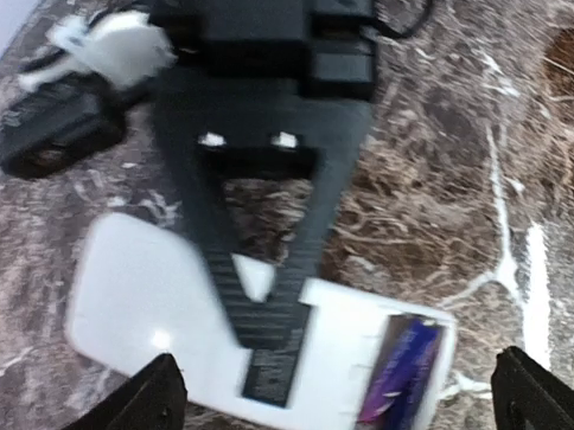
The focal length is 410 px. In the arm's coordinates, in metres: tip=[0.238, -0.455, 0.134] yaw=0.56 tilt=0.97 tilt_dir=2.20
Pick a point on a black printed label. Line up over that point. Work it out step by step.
Black printed label: pixel (267, 385)
Going straight down, the gripper lands at: (349, 378)
Offset right in the image ~ -0.025 m
Offset up in the image ~ -0.003 m
Image right, in the arm's axes = (cos(yaw), sin(yaw)) = (cos(0.56), sin(0.56)) = (0.847, 0.531)
Image up, in the arm's axes = (-sin(yaw), cos(yaw)) = (-0.531, 0.847)
Move = offset right * image right + offset up * image up = -0.025 * (0.847, 0.531) + (-0.003) * (-0.531, 0.847) = (-0.020, -0.016) m
Goal = tip + move = (0.238, -0.455) + (-0.020, -0.016) = (0.218, -0.471) m
Length of the move = sqrt((-0.020)**2 + (-0.016)**2) = 0.026 m
Lined up before moving (within 0.02 m)? 0.026 >= 0.02, so no
